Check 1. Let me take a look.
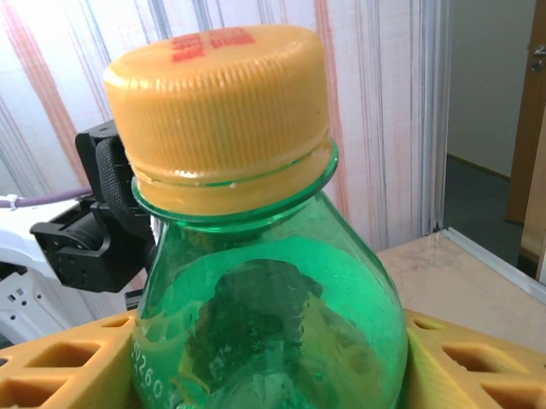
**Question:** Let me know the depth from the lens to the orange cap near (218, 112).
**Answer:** 4.8 cm

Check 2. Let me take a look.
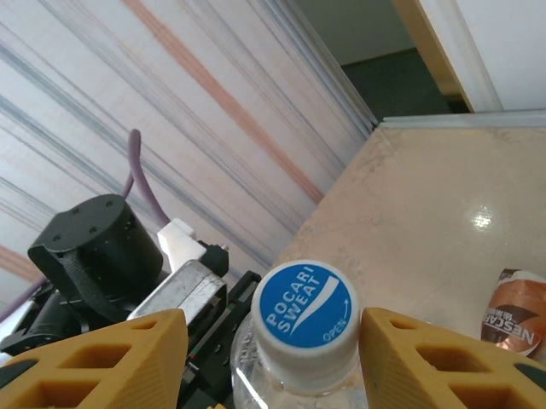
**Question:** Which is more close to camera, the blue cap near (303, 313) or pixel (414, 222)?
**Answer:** The blue cap near (303, 313)

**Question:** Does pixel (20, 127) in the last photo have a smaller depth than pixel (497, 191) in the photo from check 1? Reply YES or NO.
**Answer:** YES

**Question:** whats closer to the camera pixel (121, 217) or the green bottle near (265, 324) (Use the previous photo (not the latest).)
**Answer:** The green bottle near (265, 324)

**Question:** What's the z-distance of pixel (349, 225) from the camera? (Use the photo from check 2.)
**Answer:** 71.6 cm

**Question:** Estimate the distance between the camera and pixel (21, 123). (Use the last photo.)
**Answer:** 60.0 cm

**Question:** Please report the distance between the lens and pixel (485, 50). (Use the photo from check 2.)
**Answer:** 62.9 cm

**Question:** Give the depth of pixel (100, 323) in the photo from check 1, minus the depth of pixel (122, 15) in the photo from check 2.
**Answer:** -55.7 cm

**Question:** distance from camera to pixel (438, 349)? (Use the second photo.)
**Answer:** 7.1 cm

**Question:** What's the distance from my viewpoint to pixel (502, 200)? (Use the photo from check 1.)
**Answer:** 236.1 cm

